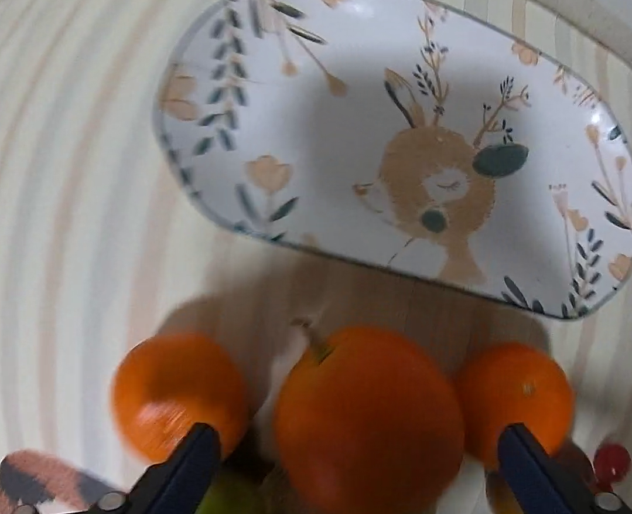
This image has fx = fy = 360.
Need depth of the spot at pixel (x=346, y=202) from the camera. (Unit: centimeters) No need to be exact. About 17 centimeters from the camera.
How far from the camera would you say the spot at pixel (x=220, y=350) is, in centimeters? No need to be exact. The camera is 14 centimeters from the spot at pixel (x=220, y=350).
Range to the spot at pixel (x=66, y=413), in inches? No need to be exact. It's roughly 6 inches from the lens.
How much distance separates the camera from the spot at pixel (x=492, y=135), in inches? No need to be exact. Close to 7 inches.
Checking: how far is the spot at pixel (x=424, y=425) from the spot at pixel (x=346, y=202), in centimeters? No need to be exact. 10 centimeters or so.
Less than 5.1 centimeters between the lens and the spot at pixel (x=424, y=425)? nope
